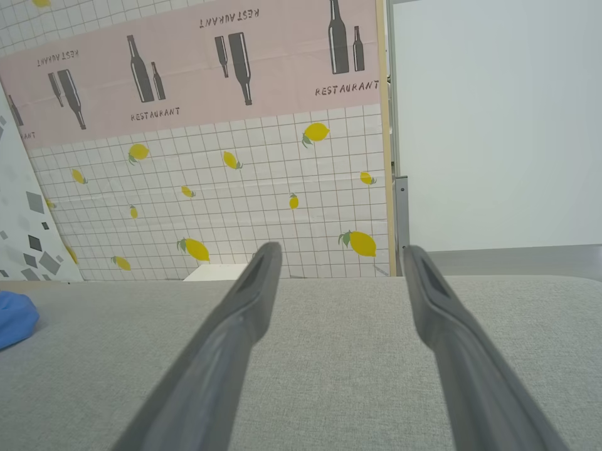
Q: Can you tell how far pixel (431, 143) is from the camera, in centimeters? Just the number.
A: 98.4
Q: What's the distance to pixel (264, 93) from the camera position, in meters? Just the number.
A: 0.886
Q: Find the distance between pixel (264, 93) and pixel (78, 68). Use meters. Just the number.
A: 0.607
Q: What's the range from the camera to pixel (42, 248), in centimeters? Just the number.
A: 135.9
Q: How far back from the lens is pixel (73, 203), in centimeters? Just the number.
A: 121.1
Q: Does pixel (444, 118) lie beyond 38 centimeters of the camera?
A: yep
